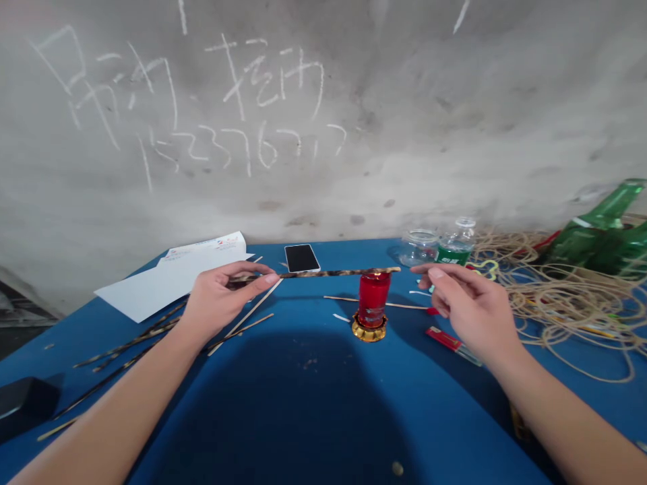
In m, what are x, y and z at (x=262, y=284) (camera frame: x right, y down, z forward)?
(-0.074, 0.068, 0.258)

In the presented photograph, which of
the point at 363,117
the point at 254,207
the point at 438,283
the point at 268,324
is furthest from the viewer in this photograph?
the point at 254,207

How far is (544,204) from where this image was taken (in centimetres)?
65.8

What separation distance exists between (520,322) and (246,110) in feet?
2.586

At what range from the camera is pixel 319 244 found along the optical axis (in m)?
0.664

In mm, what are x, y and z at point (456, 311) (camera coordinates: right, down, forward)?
(133, 92, 212)

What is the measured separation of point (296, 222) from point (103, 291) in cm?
51.9

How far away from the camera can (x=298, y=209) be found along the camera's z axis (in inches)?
25.94

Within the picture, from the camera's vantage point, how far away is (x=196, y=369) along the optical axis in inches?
11.66

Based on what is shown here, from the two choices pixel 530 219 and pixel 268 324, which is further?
pixel 530 219

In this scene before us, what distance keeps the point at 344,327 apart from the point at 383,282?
16.5 centimetres

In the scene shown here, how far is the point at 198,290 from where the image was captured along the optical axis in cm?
25.0

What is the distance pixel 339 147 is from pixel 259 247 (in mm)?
441

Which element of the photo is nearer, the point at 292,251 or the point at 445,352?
the point at 445,352

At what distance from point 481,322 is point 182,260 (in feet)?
2.250

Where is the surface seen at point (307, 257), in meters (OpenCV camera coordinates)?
(-0.044, 0.054, 0.579)

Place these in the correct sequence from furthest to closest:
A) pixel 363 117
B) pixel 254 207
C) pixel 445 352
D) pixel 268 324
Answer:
1. pixel 254 207
2. pixel 363 117
3. pixel 268 324
4. pixel 445 352

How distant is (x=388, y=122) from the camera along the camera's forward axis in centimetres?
50.7

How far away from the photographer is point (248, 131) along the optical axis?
51.1 centimetres

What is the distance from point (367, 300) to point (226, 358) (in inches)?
9.35

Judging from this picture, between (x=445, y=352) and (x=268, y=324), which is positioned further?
(x=268, y=324)

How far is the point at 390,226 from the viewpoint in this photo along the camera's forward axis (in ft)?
2.302

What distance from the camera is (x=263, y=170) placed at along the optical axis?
0.576 metres
